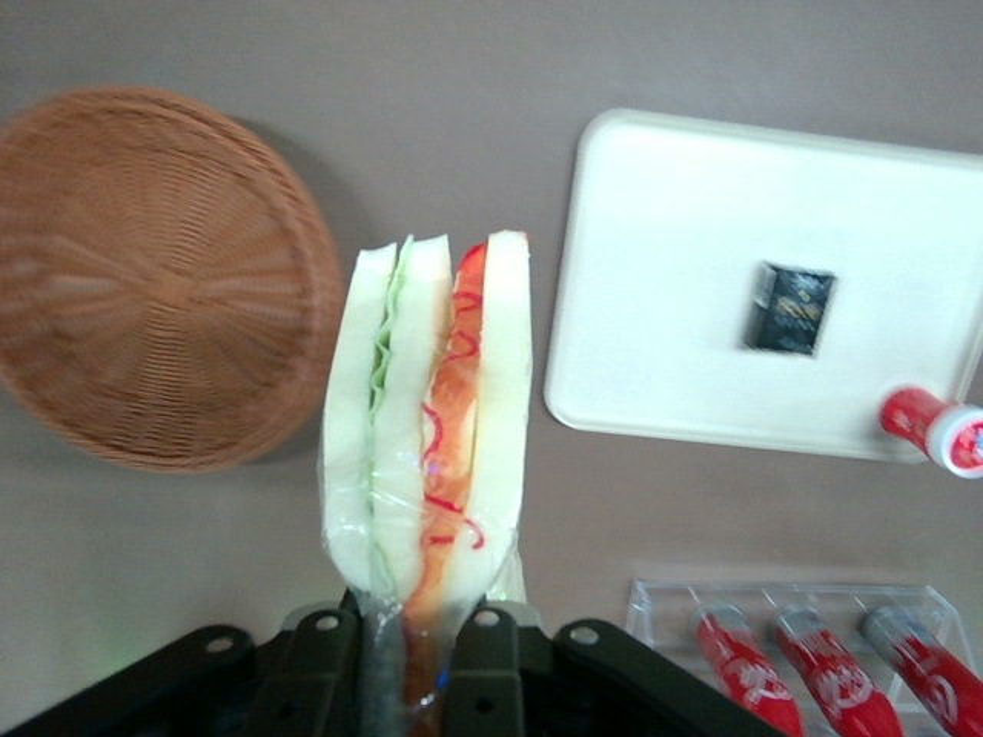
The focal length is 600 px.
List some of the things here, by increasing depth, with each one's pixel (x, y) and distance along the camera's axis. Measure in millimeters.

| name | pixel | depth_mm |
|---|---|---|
| small black box | [790, 304] | 491 |
| brown wicker basket | [172, 297] | 492 |
| white tray | [673, 221] | 493 |
| red coca-cola bottle | [847, 697] | 511 |
| red coca-cola bottle | [943, 685] | 516 |
| red coca-cola bottle | [722, 633] | 563 |
| clear plastic bin | [659, 616] | 601 |

